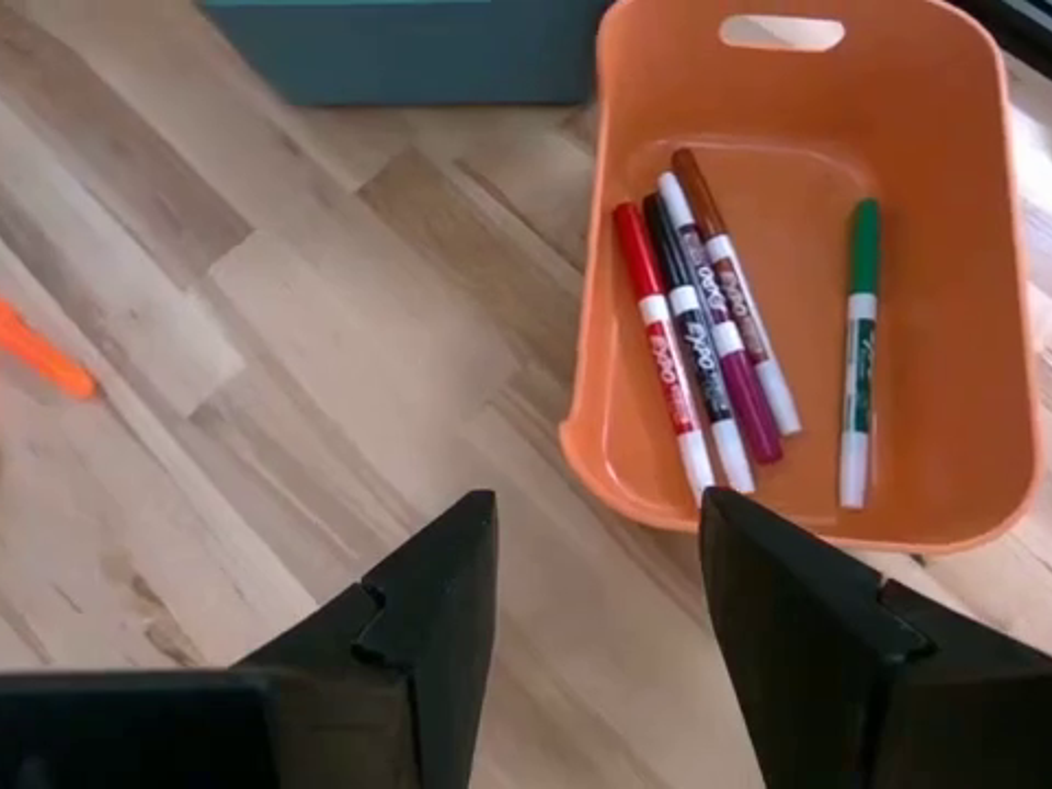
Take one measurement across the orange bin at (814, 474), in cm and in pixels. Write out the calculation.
Physical span: about 16.1 cm
Opposite edges: (588, 245), (1025, 286)
Span in pixels = sqrt((1025 - 588)^2 + (286 - 245)^2) = 439 px
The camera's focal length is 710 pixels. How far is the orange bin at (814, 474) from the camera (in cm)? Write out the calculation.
Depth = focal length * physical span / span in pixels = 710 * 16.1 / 439 = 26.0 cm
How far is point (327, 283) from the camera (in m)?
0.320
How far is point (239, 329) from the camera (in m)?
0.315
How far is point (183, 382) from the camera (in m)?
0.308
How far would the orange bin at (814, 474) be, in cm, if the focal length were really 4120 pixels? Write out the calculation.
Depth = focal length * physical span / span in pixels = 4120 * 16.1 / 439 = 151.1 cm
